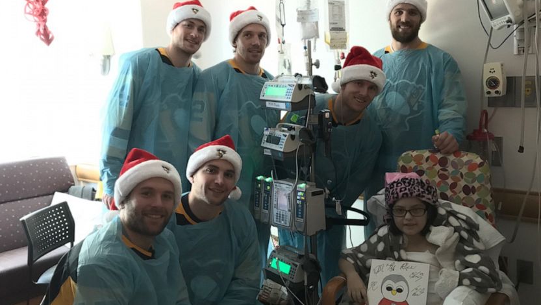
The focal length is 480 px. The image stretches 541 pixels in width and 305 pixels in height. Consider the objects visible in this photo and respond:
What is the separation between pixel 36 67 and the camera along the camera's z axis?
4081mm

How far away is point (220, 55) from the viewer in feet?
12.6

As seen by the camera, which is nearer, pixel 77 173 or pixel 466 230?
pixel 466 230

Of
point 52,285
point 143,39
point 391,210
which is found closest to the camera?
point 52,285

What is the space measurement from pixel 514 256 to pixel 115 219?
2012mm

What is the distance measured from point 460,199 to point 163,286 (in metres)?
1.38

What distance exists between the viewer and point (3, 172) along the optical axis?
355cm

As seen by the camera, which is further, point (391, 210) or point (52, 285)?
point (391, 210)

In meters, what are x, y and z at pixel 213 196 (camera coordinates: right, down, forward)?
(-0.23, 0.18, 1.95)

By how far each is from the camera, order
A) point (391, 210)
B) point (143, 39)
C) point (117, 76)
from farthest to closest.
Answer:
point (143, 39)
point (117, 76)
point (391, 210)

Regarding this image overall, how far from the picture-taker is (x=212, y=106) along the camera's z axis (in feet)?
8.11

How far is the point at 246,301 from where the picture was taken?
202cm

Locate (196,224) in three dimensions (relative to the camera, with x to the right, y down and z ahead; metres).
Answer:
(-0.31, 0.30, 2.00)

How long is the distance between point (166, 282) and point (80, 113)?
2959 millimetres

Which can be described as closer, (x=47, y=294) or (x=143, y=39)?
(x=47, y=294)

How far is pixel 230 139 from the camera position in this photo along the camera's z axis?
211 cm

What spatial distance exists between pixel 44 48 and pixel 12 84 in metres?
0.41

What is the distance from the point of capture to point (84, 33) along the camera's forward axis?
13.2 feet

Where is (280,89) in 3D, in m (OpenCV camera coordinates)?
(0.04, -0.27, 2.09)

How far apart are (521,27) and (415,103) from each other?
0.60 m

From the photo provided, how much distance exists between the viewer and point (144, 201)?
1736 millimetres

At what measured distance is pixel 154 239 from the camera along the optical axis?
1807 millimetres

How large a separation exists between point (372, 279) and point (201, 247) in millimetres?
719
